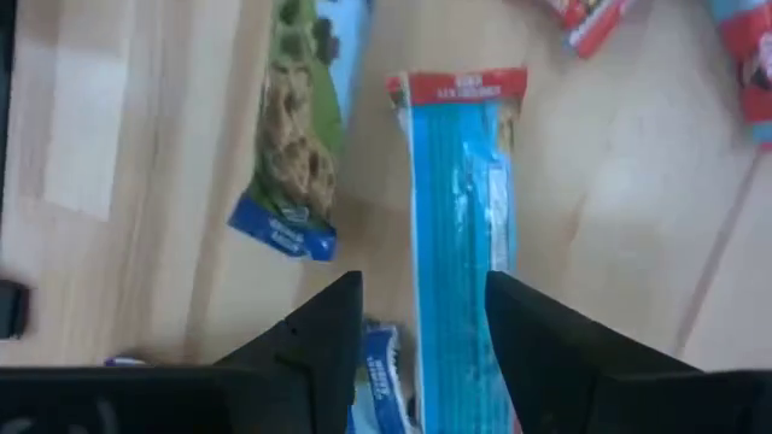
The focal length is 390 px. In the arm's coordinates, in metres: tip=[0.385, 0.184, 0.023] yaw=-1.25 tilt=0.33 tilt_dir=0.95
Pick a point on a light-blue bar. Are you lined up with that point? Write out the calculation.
Light-blue bar: at (465, 206)
Going straight down, the gripper lands at: (428, 277)
Offset right in the picture: about 0.010 m
Offset up in the picture: about 0.022 m
Picture right, in the arm's axes = (cos(yaw), sin(yaw)) = (cos(-1.25), sin(-1.25)) = (0.315, -0.949)
Picture up, in the arm's axes = (-sin(yaw), cos(yaw)) = (0.949, 0.315)
Move = offset right * picture right + offset up * picture up = 0.010 * (0.315, -0.949) + 0.022 * (0.949, 0.315) = (0.024, -0.003) m
Goal = tip + move = (0.385, 0.184) + (0.024, -0.003) = (0.409, 0.181) m
Distance to move = sqrt(0.024^2 + (-0.003)^2) = 0.024 m
Lined up (within 0.02 m)? 0.024 >= 0.02, so no
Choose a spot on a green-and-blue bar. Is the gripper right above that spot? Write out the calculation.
Green-and-blue bar: at (296, 157)
Going straight down, the gripper lands at: (428, 277)
Offset right in the picture: about -0.044 m
Offset up in the picture: about 0.037 m
Picture right, in the arm's axes = (cos(yaw), sin(yaw)) = (cos(-1.25), sin(-1.25)) = (0.315, -0.949)
Picture up, in the arm's axes = (-sin(yaw), cos(yaw)) = (0.949, 0.315)
Move = offset right * picture right + offset up * picture up = -0.044 * (0.315, -0.949) + 0.037 * (0.949, 0.315) = (0.021, 0.053) m
Goal = tip + move = (0.385, 0.184) + (0.021, 0.053) = (0.406, 0.237) m
Distance to move = sqrt(0.021^2 + 0.053^2) = 0.057 m
Lined up (within 0.02 m)? 0.057 >= 0.02, so no
